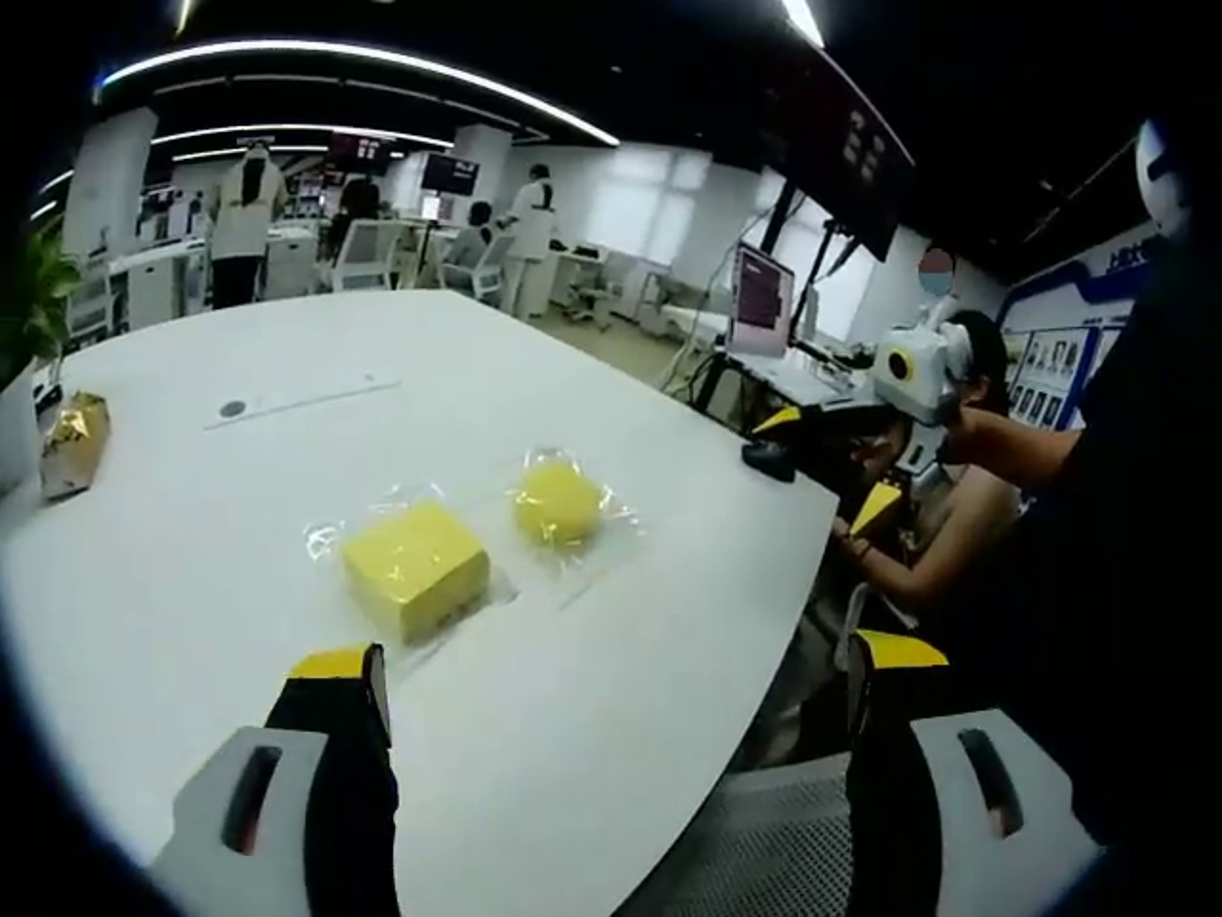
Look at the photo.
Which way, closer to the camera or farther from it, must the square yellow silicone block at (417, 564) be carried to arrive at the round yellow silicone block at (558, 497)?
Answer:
farther
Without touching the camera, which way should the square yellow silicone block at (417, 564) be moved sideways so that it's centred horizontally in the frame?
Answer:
right
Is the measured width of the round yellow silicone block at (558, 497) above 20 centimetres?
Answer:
no
